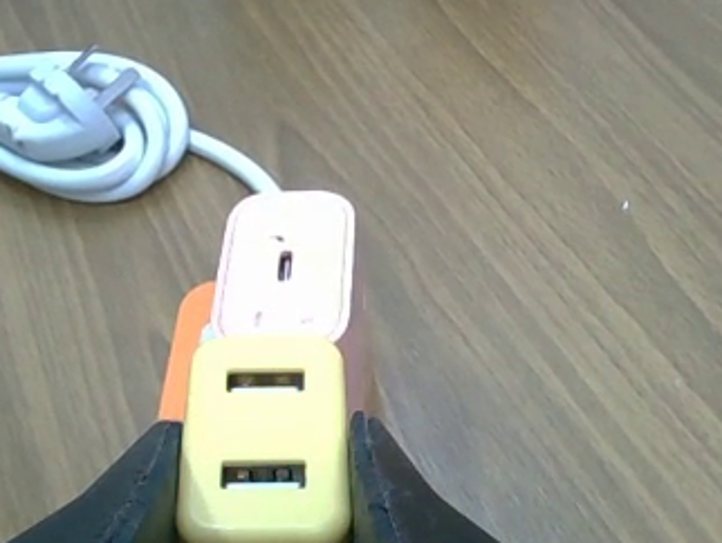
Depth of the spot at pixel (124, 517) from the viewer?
9.8 centimetres

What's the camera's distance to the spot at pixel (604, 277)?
26.3 centimetres

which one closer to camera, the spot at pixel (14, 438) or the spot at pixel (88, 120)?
The spot at pixel (14, 438)

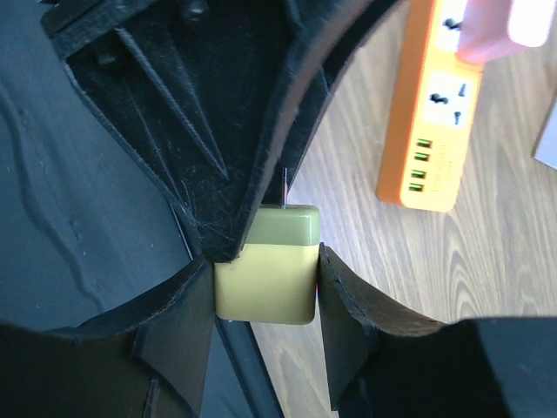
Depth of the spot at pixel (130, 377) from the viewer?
6.2 centimetres

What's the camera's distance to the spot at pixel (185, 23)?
8.0 centimetres

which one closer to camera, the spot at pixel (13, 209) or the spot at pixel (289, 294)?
The spot at pixel (289, 294)

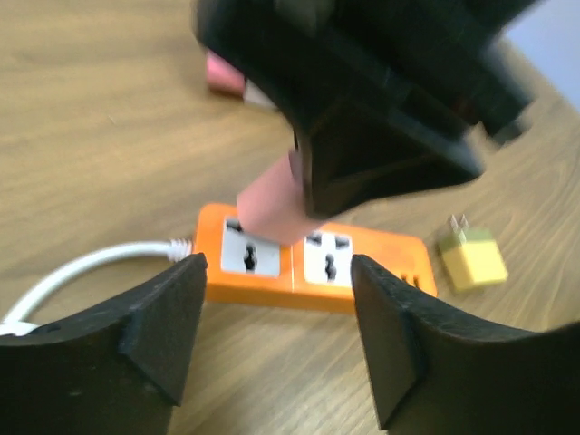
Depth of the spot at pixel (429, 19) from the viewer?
7.1 centimetres

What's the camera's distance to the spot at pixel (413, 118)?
9.6 centimetres

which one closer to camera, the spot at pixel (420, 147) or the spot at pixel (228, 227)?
The spot at pixel (420, 147)

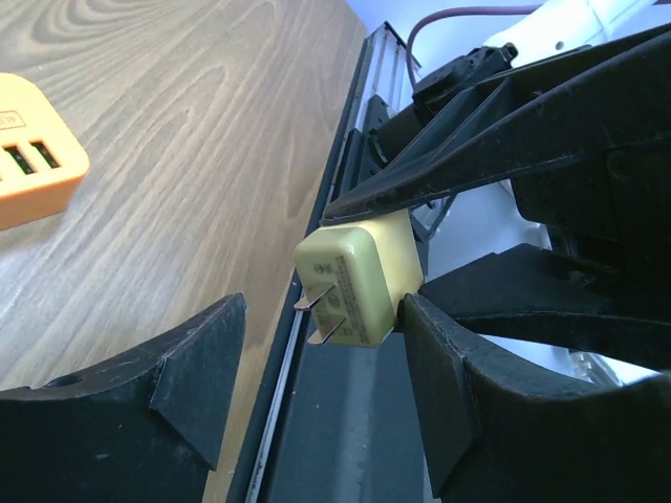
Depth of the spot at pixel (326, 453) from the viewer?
23.5 centimetres

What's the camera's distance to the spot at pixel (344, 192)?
36.1 centimetres

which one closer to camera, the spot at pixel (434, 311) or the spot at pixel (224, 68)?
The spot at pixel (434, 311)

